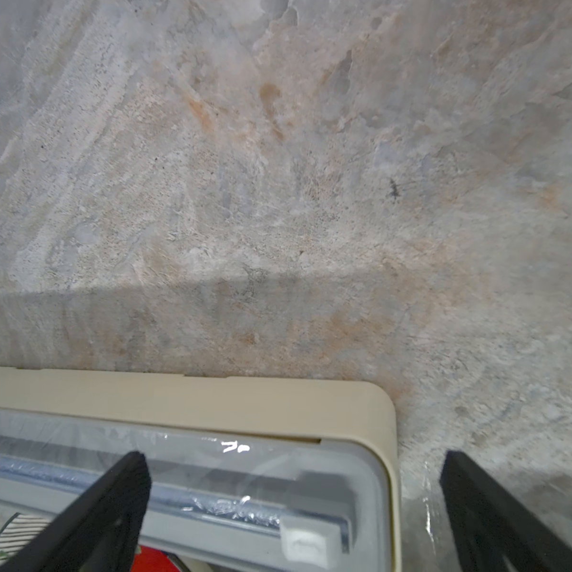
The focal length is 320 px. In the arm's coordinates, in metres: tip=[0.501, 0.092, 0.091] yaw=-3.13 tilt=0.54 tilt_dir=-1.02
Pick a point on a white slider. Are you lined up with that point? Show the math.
White slider: pixel (305, 542)
Where the gripper would land: (315, 447)
Gap right in the image ≈ -0.001 m
Gap up in the image ≈ -0.025 m
Image right, in the arm's axes = (cos(yaw), sin(yaw)) = (cos(-3.13), sin(-3.13)) = (-1.000, -0.012)
Image up, in the arm's axes = (-sin(yaw), cos(yaw)) = (0.012, -1.000)
Move = gap right * image right + gap up * image up = -0.001 * (-1.000, -0.012) + (-0.025) * (0.012, -1.000) = (0.001, 0.025) m
Target = tip + move = (0.501, 0.092) + (0.001, 0.025) = (0.502, 0.117) m
Distance to move = sqrt(0.001^2 + 0.025^2) = 0.025 m
Lined up (within 0.02 m)? 0.025 >= 0.02, so no
